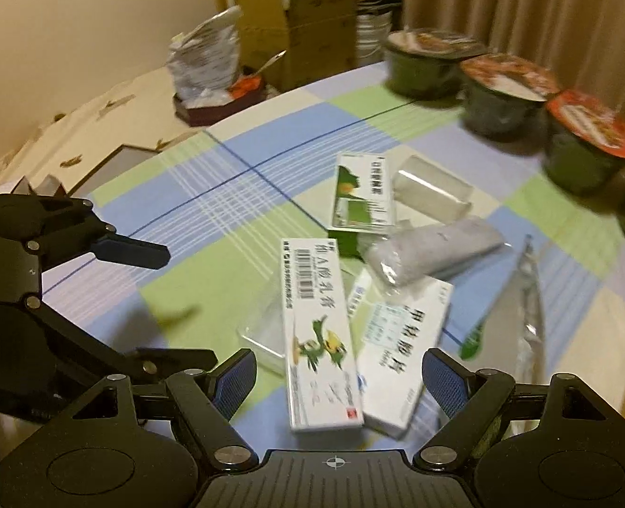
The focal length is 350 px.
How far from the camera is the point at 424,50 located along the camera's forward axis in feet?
1.386

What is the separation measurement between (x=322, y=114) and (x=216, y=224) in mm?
233

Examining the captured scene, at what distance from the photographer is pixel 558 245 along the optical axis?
0.307m

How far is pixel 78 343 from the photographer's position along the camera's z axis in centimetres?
12.1

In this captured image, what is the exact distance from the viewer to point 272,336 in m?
0.257

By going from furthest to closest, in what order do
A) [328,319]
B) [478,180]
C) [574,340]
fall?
[478,180]
[574,340]
[328,319]

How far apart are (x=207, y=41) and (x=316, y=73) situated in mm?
419

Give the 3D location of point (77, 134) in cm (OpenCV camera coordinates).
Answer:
(-89.9, -46.1, 107.6)

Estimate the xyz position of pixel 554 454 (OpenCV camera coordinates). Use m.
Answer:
(0.045, 0.037, 0.046)

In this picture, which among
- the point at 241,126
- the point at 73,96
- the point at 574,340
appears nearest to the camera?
the point at 574,340

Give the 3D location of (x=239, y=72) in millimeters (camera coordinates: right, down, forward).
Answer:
(-250, -611, 1064)

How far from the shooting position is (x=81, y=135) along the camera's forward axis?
42.11 inches

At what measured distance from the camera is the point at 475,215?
329mm

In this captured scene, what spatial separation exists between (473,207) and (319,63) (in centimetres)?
104.9

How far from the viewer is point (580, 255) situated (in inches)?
11.73

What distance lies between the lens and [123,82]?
1.336 meters

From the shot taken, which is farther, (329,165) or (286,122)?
(286,122)

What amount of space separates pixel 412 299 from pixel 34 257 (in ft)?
0.788

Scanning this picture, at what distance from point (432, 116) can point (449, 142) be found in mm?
68

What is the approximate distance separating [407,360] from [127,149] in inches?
31.34

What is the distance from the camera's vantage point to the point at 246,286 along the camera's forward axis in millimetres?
287

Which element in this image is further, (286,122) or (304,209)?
(286,122)

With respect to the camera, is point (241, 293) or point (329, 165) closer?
point (241, 293)
